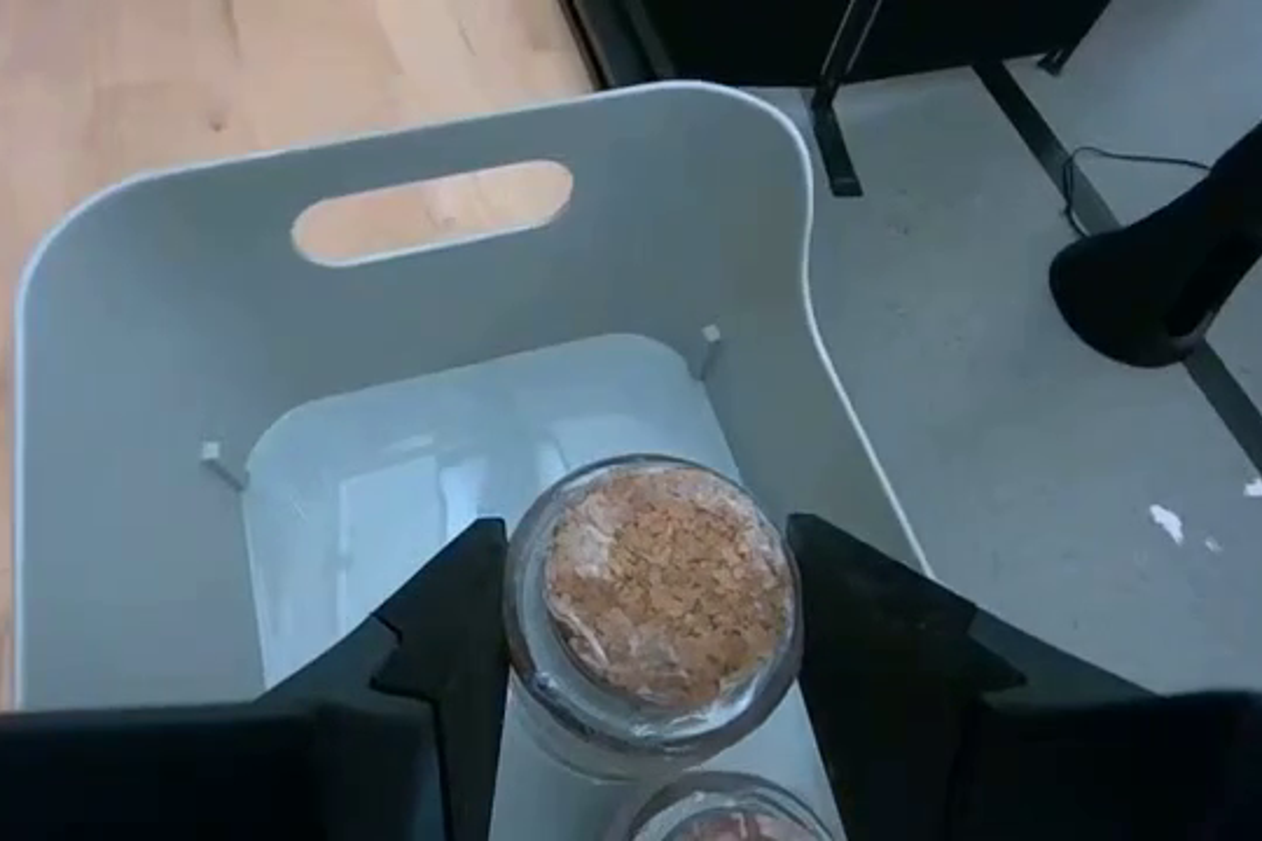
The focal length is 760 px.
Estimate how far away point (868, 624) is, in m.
0.08
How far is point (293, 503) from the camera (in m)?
0.19
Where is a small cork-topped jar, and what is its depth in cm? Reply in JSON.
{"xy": [650, 594], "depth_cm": 8.8}
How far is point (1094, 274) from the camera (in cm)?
124.0
